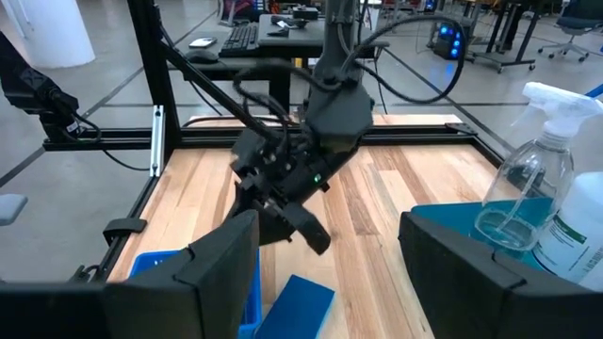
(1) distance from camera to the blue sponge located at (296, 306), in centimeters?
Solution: The estimated depth of the blue sponge located at (296, 306) from the camera is 39 cm.
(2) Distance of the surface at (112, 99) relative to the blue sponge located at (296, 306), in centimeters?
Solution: The direct distance between the blue sponge located at (296, 306) and the surface at (112, 99) works out to 355 cm.
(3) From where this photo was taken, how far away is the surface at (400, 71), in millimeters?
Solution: Seen from the camera, the surface at (400, 71) lies at a depth of 4165 mm.
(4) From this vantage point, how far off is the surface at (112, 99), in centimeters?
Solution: From the lens, the surface at (112, 99) is about 319 cm away.
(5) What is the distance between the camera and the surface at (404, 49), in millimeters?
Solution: The surface at (404, 49) lies at roughly 5143 mm from the camera.
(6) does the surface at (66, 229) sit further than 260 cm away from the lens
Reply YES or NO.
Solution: NO.
